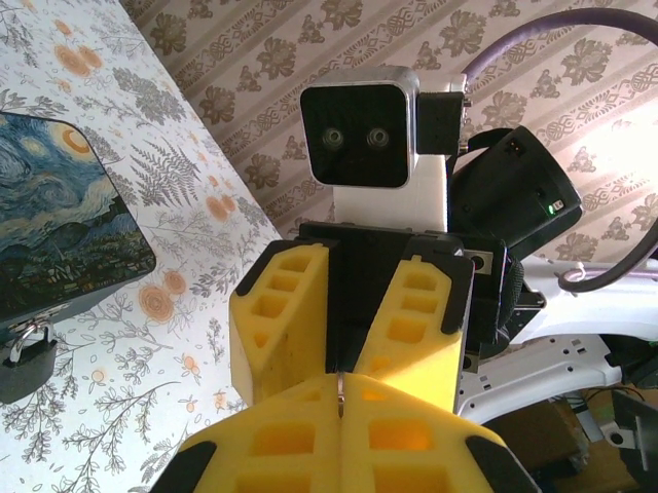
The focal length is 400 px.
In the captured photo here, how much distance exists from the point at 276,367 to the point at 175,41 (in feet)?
2.451

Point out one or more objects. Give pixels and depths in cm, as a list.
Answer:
- small dark padlock (23, 361): 23.3 cm
- dark box (62, 257): 23.5 cm

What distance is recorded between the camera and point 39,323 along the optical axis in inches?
9.19

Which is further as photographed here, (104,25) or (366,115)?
(104,25)

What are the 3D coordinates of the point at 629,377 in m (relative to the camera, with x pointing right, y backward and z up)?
(0.302, -0.403, -0.133)

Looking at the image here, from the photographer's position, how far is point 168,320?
38.6 cm

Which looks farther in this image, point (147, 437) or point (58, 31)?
point (58, 31)

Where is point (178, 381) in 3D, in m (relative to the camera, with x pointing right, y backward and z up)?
(-0.139, -0.359, -0.121)

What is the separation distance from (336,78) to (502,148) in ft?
0.373

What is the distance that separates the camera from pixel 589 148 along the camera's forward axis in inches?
25.73

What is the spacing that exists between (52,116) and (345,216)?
36.6cm

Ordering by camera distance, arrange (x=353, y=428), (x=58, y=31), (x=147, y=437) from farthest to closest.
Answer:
(x=58, y=31) → (x=147, y=437) → (x=353, y=428)

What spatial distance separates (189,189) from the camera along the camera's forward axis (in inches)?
21.10

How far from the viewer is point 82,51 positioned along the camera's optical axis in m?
0.483

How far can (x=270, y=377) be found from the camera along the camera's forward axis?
0.111m

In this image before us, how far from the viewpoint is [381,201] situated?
0.173 meters

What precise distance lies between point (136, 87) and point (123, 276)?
0.390m

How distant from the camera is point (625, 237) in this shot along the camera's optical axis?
691mm
